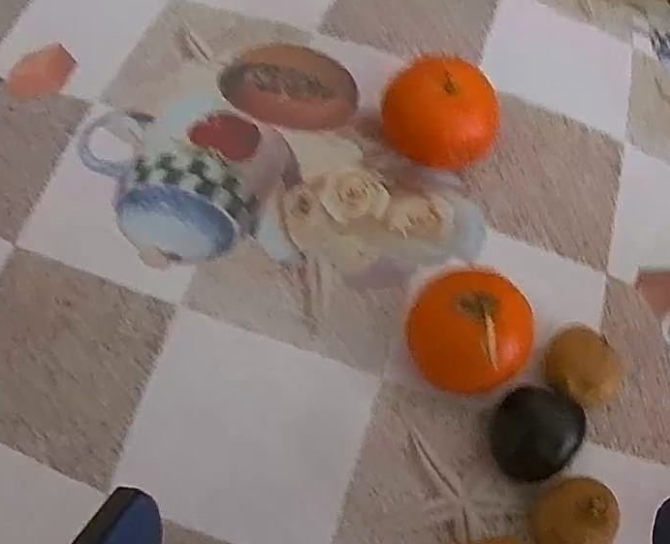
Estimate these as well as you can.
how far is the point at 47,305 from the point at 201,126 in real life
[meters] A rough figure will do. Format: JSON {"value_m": 0.08}
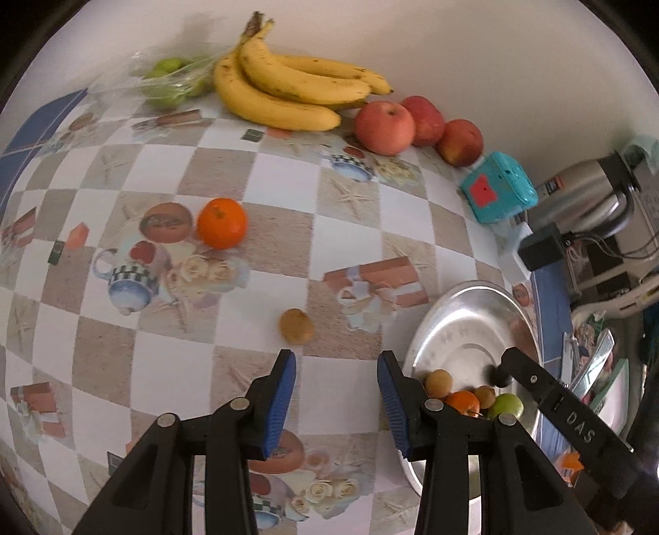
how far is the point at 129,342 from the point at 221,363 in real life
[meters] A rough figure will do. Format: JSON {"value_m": 0.08}
